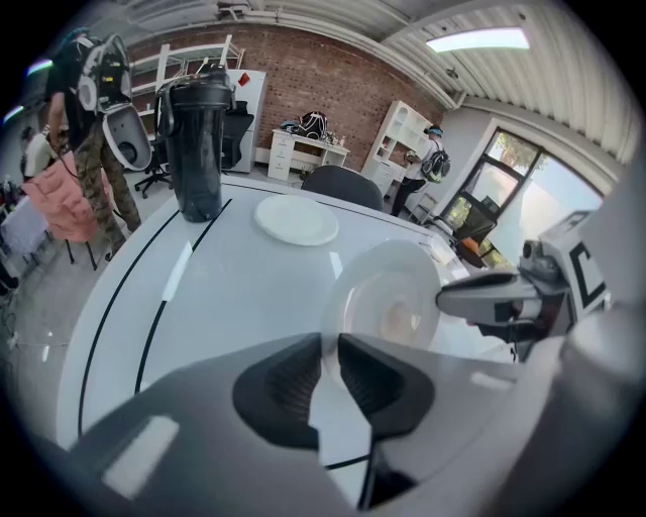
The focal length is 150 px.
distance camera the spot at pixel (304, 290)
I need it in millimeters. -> approximately 182 millimeters
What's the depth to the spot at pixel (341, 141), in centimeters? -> approximately 213.4 centimeters
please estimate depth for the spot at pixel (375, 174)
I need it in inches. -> approximately 91.8 inches
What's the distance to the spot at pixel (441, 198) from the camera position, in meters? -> approximately 2.323 meters
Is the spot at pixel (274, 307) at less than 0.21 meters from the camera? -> yep
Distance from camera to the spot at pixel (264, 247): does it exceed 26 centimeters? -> nope
